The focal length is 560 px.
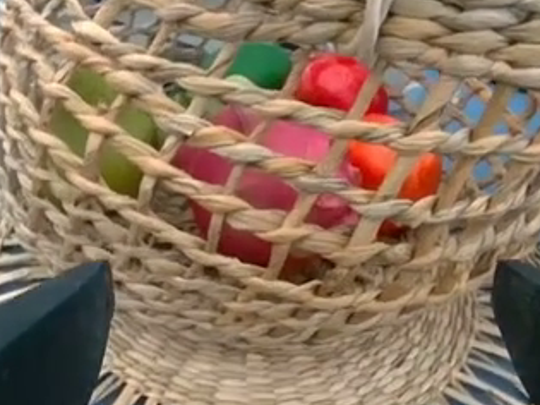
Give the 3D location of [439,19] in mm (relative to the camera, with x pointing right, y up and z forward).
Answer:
(48, 52, 159)

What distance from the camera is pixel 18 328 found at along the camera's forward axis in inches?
2.95

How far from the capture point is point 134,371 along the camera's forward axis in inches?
10.43

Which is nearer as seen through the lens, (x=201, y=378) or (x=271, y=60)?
(x=271, y=60)

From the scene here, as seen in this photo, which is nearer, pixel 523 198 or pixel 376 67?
pixel 376 67

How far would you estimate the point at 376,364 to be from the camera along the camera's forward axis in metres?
0.286

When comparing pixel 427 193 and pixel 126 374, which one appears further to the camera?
pixel 126 374

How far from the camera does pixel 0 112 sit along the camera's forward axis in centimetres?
26.1

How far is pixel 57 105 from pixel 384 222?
12.9 cm

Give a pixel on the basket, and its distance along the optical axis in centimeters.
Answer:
[316,170], 18.2 centimeters

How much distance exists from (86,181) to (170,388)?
0.366 ft

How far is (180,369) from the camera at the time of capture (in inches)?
10.58

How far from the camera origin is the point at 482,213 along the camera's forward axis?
0.193 meters

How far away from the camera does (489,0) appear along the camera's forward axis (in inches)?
6.16

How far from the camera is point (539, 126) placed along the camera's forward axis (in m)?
0.186

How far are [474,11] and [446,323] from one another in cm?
20.6

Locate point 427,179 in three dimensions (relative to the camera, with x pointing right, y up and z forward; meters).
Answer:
(0.053, 0.008, 0.191)
